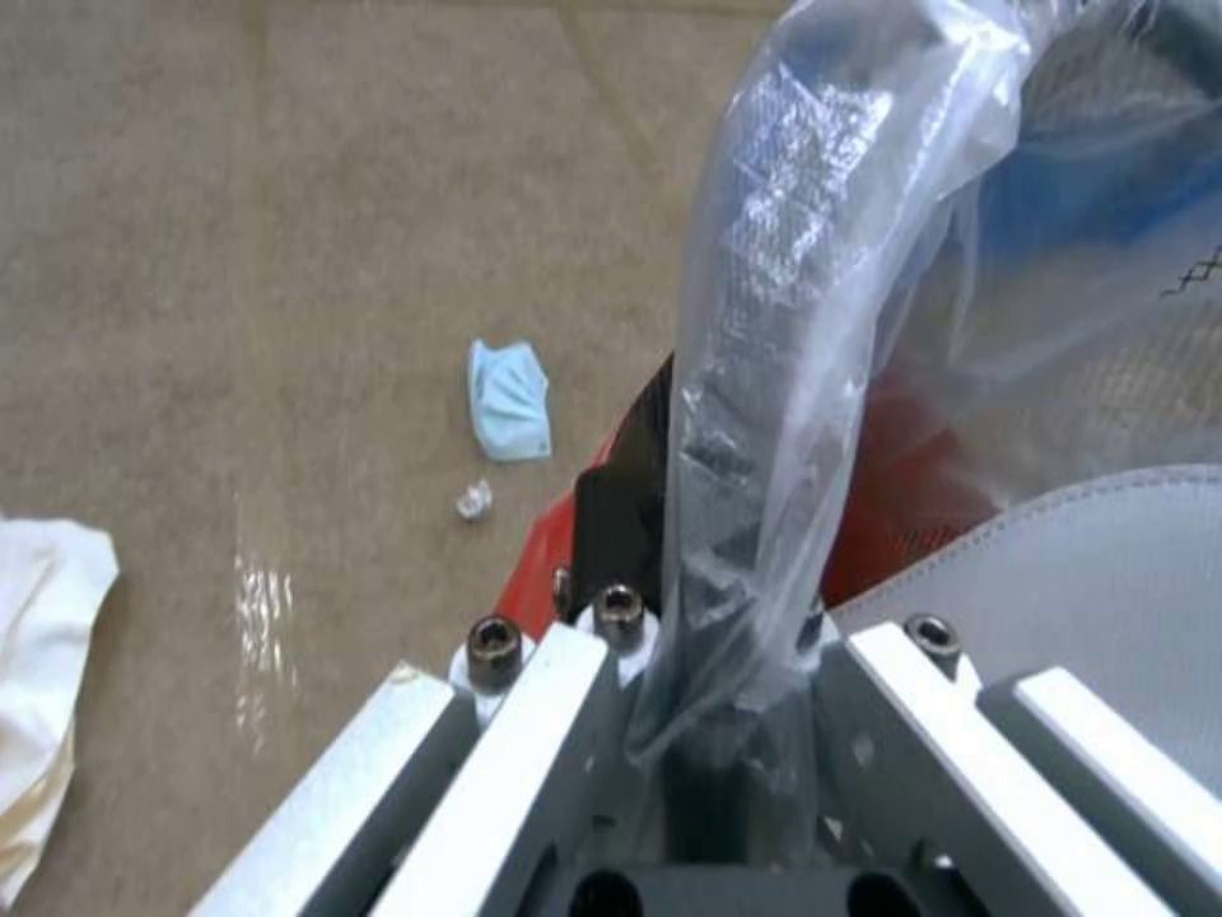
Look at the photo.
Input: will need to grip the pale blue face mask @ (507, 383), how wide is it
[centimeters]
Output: 8.1 centimeters.
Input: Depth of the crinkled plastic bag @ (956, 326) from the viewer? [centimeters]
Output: 17.0 centimeters.
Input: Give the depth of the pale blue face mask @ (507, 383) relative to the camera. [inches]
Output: 25.2 inches.
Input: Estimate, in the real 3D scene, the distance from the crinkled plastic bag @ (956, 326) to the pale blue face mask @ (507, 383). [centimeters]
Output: 51.2 centimeters.
